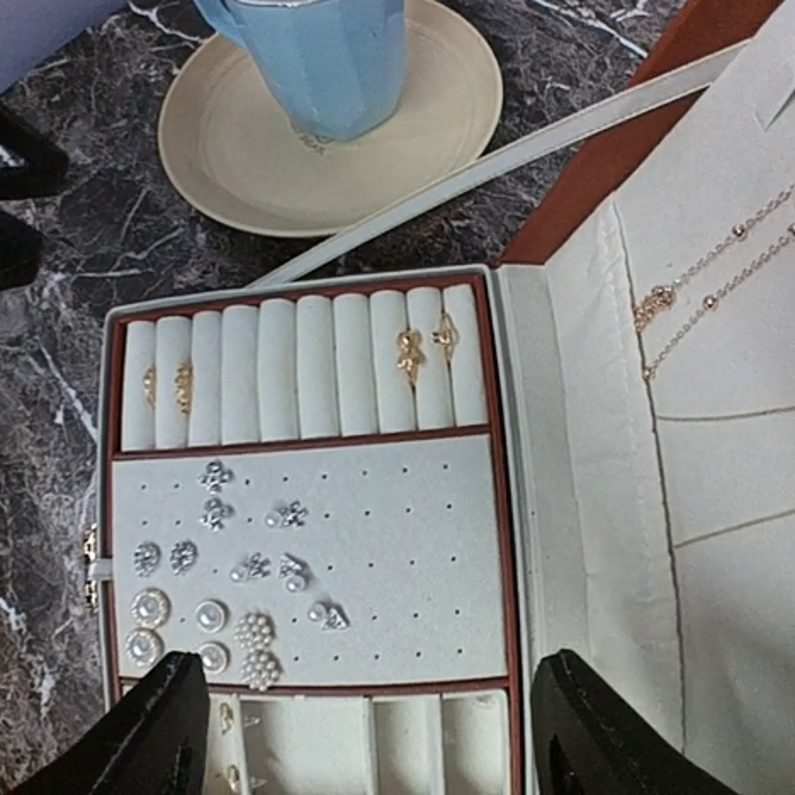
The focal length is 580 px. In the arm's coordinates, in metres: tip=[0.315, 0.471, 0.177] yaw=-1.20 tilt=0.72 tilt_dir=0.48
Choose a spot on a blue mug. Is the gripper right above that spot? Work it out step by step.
Blue mug: pixel (328, 51)
Going straight down, the gripper lands at: (399, 617)
Error right in the image: about -0.026 m
Error up in the image: about 0.232 m
Image right, in the arm's axes = (cos(yaw), sin(yaw)) = (cos(-1.20), sin(-1.20)) = (0.362, -0.932)
Image up, in the arm's axes = (-sin(yaw), cos(yaw)) = (0.932, 0.362)
Move = error right * image right + error up * image up = -0.026 * (0.362, -0.932) + 0.232 * (0.932, 0.362) = (0.207, 0.108) m
Goal = tip + move = (0.315, 0.471) + (0.207, 0.108) = (0.522, 0.579) m
Length of the move = sqrt(0.207^2 + 0.108^2) = 0.233 m
Lined up (within 0.02 m)? 0.233 >= 0.02, so no
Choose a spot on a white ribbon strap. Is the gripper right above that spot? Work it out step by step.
White ribbon strap: pixel (699, 73)
Going straight down, the gripper lands at: (399, 617)
Error right in the image: about 0.086 m
Error up in the image: about 0.135 m
Image right, in the arm's axes = (cos(yaw), sin(yaw)) = (cos(-1.20), sin(-1.20)) = (0.362, -0.932)
Image up, in the arm's axes = (-sin(yaw), cos(yaw)) = (0.932, 0.362)
Move = error right * image right + error up * image up = 0.086 * (0.362, -0.932) + 0.135 * (0.932, 0.362) = (0.157, -0.031) m
Goal = tip + move = (0.315, 0.471) + (0.157, -0.031) = (0.472, 0.440) m
Length of the move = sqrt(0.157^2 + (-0.031)^2) = 0.160 m
Lined up (within 0.02 m)? 0.160 >= 0.02, so no
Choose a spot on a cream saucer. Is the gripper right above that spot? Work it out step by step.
Cream saucer: pixel (265, 179)
Going straight down, the gripper lands at: (399, 617)
Error right in the image: about -0.075 m
Error up in the image: about 0.223 m
Image right, in the arm's axes = (cos(yaw), sin(yaw)) = (cos(-1.20), sin(-1.20)) = (0.362, -0.932)
Image up, in the arm's axes = (-sin(yaw), cos(yaw)) = (0.932, 0.362)
Move = error right * image right + error up * image up = -0.075 * (0.362, -0.932) + 0.223 * (0.932, 0.362) = (0.181, 0.151) m
Goal = tip + move = (0.315, 0.471) + (0.181, 0.151) = (0.496, 0.622) m
Length of the move = sqrt(0.181^2 + 0.151^2) = 0.236 m
Lined up (within 0.02 m)? 0.236 >= 0.02, so no
